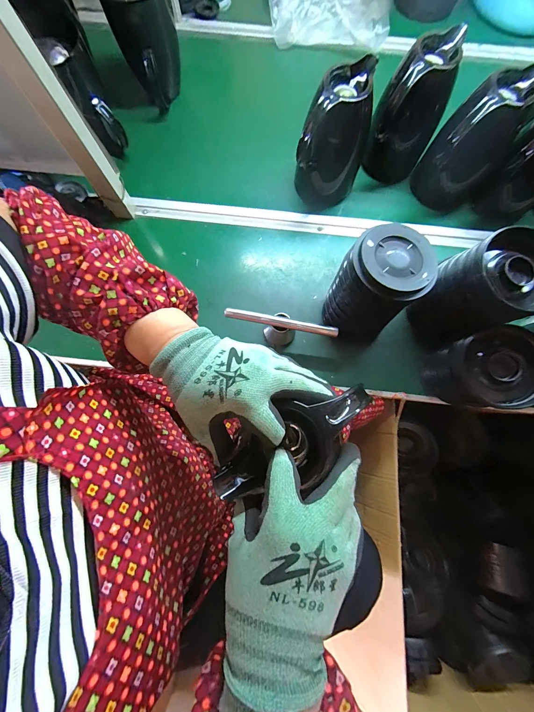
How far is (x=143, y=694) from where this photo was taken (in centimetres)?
20.2

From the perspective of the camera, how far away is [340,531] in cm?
20.3

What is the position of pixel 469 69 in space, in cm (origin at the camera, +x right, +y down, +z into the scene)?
(46.7, -66.1, 64.5)

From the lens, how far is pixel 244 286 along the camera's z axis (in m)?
0.57

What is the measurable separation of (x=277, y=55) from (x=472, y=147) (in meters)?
0.57

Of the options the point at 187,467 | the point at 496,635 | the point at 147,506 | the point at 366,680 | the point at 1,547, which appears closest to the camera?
the point at 1,547

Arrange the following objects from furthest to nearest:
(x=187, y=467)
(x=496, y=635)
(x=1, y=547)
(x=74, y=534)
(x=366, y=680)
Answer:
1. (x=496, y=635)
2. (x=366, y=680)
3. (x=187, y=467)
4. (x=74, y=534)
5. (x=1, y=547)

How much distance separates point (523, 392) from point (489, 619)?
0.55 meters

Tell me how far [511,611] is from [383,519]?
0.37 metres

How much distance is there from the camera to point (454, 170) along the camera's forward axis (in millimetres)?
569

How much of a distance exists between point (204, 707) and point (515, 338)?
541 millimetres

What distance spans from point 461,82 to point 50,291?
98.4 cm

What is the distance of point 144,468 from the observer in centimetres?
26.4

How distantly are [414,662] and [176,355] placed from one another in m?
0.80

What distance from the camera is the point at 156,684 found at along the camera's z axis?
21.4 centimetres

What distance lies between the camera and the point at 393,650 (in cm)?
47.4

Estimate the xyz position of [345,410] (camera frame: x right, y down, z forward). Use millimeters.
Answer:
(65, 46, 233)

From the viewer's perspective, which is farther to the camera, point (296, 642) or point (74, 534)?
point (74, 534)

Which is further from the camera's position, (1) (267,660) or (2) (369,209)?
(2) (369,209)

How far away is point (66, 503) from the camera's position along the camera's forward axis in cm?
19.9

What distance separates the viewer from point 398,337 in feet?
1.81

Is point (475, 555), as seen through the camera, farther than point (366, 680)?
Yes

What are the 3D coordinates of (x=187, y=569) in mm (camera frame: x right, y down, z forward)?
(-96, 258, 339)
